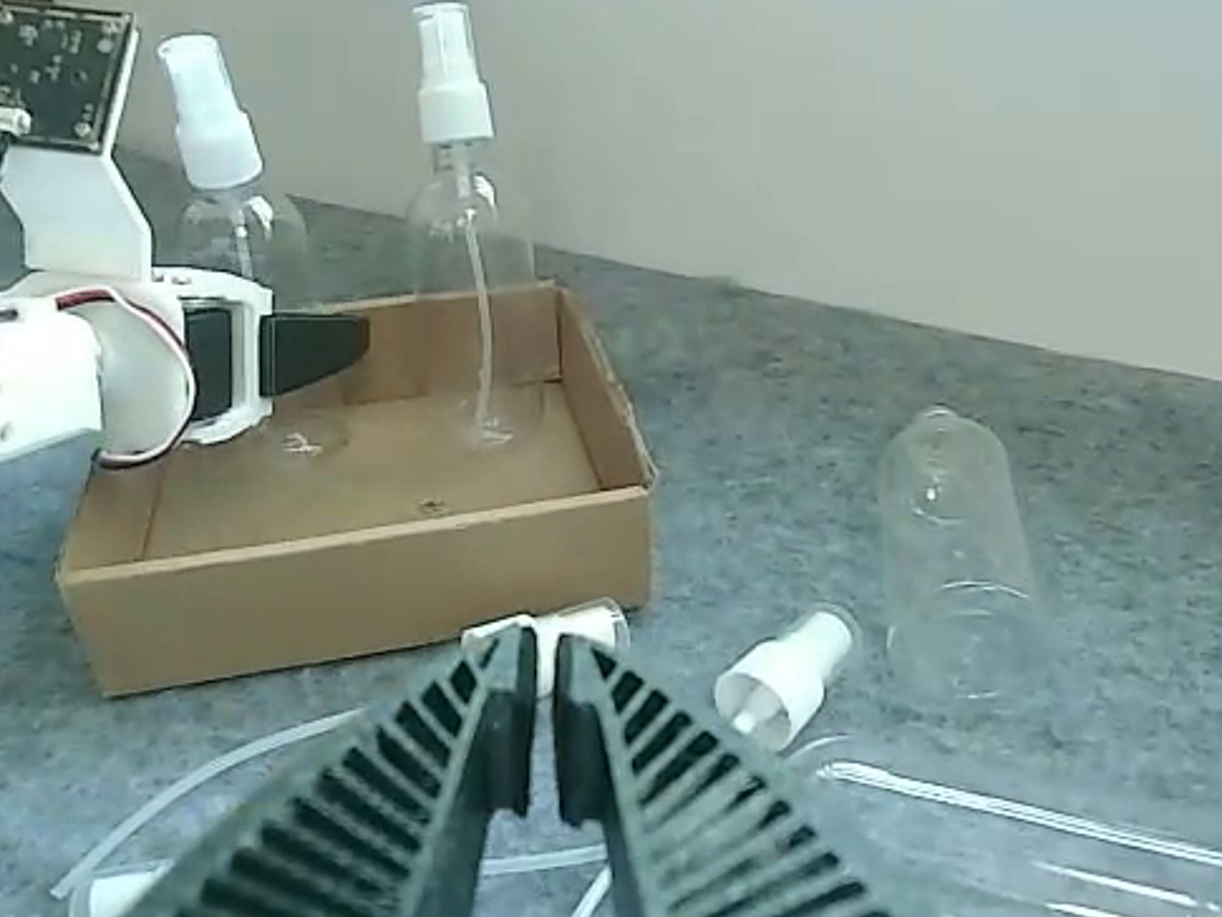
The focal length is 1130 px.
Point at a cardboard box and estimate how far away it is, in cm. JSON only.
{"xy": [245, 555], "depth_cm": 28.6}
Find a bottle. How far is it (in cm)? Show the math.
Location: (474, 265)
Edges: (448, 4), (495, 448)
Span in the image = √((495 - 448)² + (448 - 4)²) = 446 px
Real span ≈ 14.7 cm
Depth = focal length × real span / span in the image = 1130 × 14.7 / 446 = 37.2 cm
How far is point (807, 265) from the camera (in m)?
0.494
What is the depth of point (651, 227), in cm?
52.6
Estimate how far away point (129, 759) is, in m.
0.284
